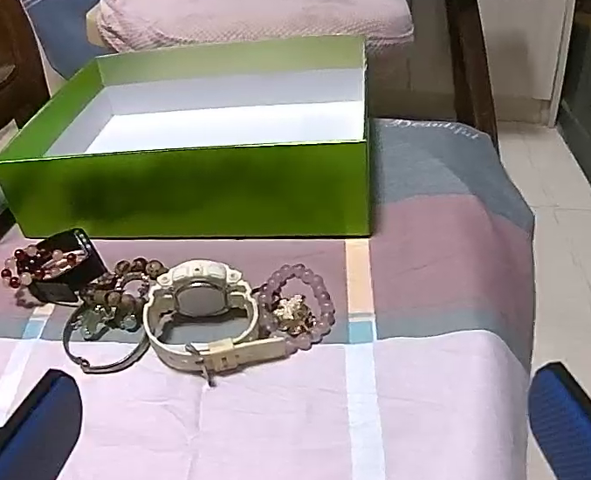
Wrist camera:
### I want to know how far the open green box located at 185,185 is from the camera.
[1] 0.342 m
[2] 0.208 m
1

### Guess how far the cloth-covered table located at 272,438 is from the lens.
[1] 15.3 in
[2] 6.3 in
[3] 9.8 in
3

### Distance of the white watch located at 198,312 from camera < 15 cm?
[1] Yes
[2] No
2

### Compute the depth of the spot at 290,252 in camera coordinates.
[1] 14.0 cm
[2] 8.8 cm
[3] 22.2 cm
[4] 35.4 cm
4

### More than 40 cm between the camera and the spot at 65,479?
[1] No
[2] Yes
1

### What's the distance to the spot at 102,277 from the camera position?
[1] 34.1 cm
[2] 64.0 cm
1

